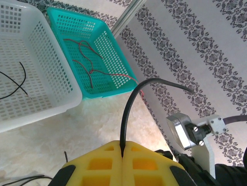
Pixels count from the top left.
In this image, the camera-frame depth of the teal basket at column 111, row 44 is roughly 25.6 inches.
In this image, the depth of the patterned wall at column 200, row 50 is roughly 23.6 inches.
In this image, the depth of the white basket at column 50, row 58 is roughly 17.8 inches.
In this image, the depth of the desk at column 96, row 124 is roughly 20.5 inches.
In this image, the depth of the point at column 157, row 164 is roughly 2.6 inches.
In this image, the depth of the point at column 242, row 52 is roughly 20.3 inches.
